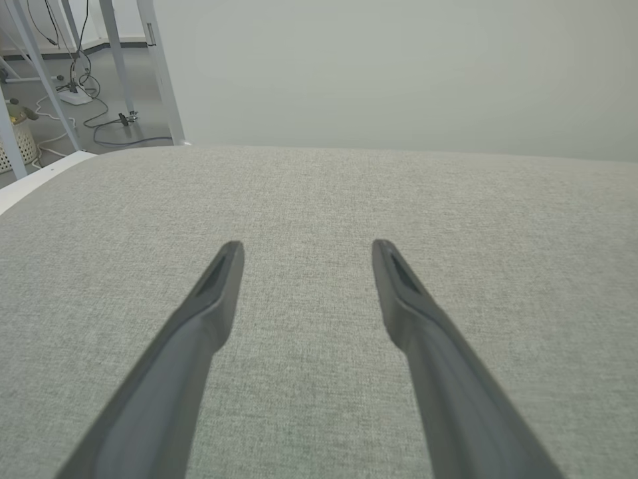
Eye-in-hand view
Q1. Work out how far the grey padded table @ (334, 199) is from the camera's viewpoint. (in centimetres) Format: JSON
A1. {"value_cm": 27.3}

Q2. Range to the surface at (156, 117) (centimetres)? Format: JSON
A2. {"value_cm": 140.9}

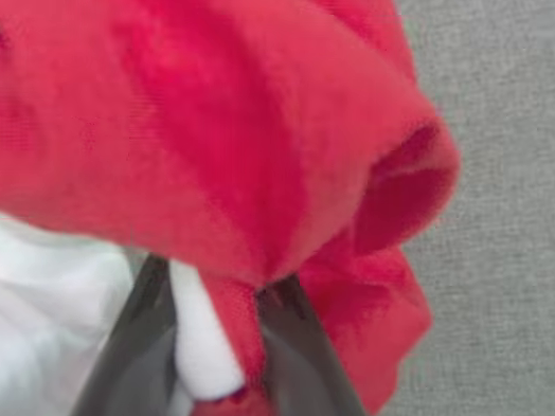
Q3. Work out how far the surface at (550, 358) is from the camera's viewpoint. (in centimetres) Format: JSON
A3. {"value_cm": 16.3}

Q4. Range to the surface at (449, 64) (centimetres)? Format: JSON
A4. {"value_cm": 17.1}

